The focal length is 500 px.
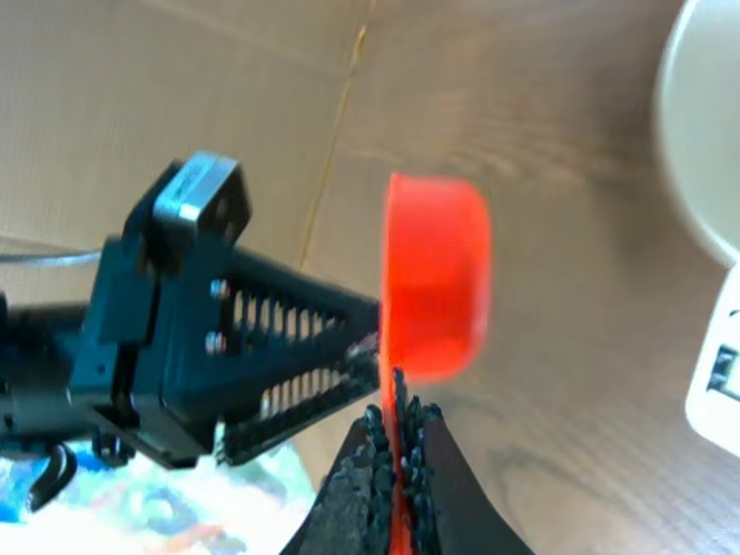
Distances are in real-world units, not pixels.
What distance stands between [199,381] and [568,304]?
263mm

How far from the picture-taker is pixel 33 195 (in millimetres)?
730

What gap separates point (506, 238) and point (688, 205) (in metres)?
0.243

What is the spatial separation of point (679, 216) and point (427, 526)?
281mm

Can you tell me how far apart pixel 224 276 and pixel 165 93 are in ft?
2.253

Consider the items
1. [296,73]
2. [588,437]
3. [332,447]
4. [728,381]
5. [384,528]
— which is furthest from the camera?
[296,73]

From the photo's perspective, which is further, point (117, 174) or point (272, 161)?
point (272, 161)

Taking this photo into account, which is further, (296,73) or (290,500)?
(290,500)

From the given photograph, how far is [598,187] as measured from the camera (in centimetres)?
33.4

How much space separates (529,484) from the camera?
34.3 cm

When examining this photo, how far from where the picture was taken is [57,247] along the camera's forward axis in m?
0.760

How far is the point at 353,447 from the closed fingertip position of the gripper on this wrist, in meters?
0.012

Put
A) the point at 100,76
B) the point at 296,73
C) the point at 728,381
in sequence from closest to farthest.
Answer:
the point at 728,381
the point at 100,76
the point at 296,73

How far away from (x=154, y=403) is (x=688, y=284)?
26.6 centimetres

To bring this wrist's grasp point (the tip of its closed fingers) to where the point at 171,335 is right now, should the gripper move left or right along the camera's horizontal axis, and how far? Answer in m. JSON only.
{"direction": "left", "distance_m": 0.067}

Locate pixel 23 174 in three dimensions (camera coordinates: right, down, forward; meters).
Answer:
(-0.493, -0.146, 0.720)

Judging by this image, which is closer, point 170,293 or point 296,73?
point 170,293

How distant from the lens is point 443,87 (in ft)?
1.818

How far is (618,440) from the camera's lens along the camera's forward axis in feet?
0.942

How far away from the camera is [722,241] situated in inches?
6.15

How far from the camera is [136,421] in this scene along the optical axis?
0.167 metres

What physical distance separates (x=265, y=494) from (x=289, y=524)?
0.093m

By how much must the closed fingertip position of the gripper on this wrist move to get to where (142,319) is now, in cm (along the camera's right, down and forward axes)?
(-7.8, -2.0, 7.2)

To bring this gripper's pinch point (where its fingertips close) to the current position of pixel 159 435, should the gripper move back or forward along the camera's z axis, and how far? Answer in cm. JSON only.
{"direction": "forward", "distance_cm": 7.7}

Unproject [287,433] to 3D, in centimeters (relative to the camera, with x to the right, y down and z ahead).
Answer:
(-3.7, 7.2, 23.0)

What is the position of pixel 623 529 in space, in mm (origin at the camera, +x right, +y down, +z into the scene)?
(142, 141, 275)

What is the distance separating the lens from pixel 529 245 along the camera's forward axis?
15.16 inches
